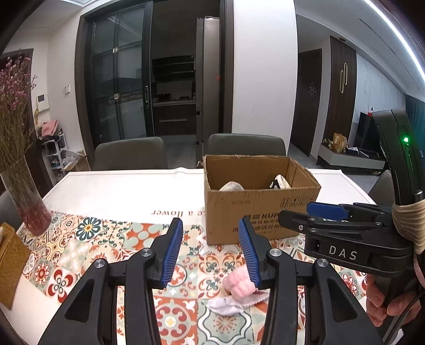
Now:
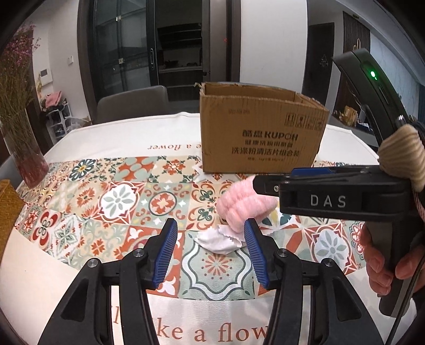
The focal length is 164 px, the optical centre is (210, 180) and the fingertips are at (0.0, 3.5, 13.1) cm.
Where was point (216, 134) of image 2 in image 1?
[219, 220]
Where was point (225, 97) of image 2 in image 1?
[229, 191]
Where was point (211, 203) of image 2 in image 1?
[216, 274]
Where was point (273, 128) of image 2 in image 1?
[270, 210]
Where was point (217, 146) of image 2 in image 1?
[220, 227]
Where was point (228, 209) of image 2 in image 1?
[232, 287]
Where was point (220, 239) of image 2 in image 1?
[227, 306]
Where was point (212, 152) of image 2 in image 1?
[215, 231]
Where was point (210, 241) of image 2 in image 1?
[218, 307]
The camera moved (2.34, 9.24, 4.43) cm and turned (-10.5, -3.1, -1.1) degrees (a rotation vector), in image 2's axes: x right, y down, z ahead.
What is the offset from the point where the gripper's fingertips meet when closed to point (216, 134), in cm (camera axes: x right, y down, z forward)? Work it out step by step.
In image 1: (219, 220)
Lens distortion: small
Without the rotation = (219, 220) rotated by (10.5, 3.1, 1.1) degrees = (227, 190)
Disparity in y = 190 − 134 = 56 px
Pixels from centre = 190 − 180 = 10 px
Depth = (focal length × move down − pixels from centre × move ahead) ÷ disparity = (164 × 9.24 − 10 × 4.43) ÷ 56 = (1515.36 − 44.3) ÷ 56 = 1471.06 ÷ 56 = 26.3 cm
Right of the camera ≈ 1.0 cm
Down from the camera ≈ -7.6 cm
Offset = (right, down, depth) − fingertips = (1.0, -7.6, 26.3) − (0.0, 3.5, 13.1) = (1.0, -11.1, 13.2) cm
Between the fingers? no
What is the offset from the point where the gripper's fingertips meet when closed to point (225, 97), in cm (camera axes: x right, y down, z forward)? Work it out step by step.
In image 1: (229, 191)
Lens distortion: too large to triangulate
Estimated depth ≈ 21.5 cm
Right of the camera ≈ 2.2 cm
Down from the camera ≈ -12.0 cm
Offset = (right, down, depth) − fingertips = (2.2, -12.0, 21.5) − (0.0, 3.5, 13.1) = (2.2, -15.5, 8.4) cm
Between the fingers? no
